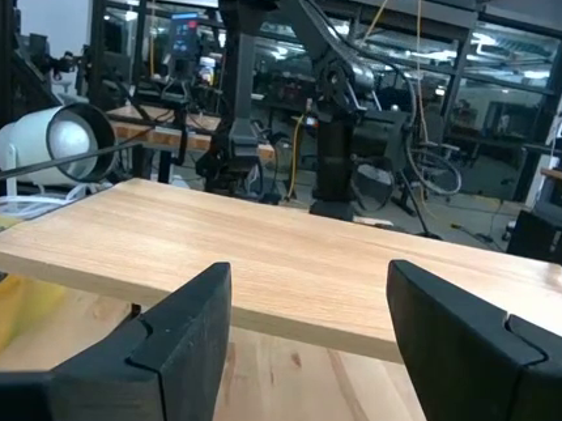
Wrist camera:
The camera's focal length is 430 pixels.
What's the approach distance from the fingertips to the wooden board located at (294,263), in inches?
6.3 inches

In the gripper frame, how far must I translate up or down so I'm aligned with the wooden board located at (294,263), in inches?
down 3.0 inches

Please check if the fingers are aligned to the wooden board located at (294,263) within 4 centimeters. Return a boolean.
false

